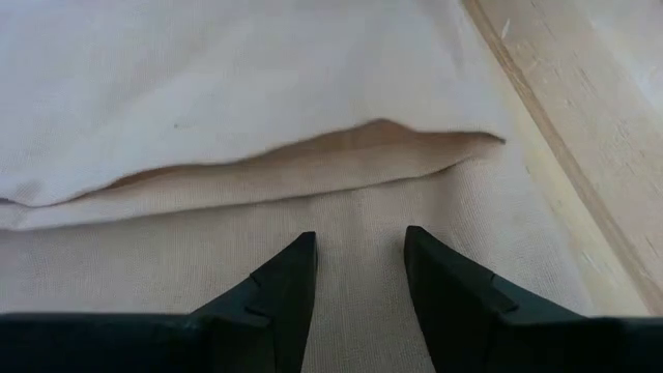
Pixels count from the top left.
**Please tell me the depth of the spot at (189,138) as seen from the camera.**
11.3 cm

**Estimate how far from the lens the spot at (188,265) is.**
10.4 cm

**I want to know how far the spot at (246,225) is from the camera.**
10.7 cm

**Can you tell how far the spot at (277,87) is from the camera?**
12.2 cm

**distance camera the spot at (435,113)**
11.3 cm

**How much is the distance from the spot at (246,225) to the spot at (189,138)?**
3.6 cm

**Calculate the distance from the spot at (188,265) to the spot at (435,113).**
9.4 cm

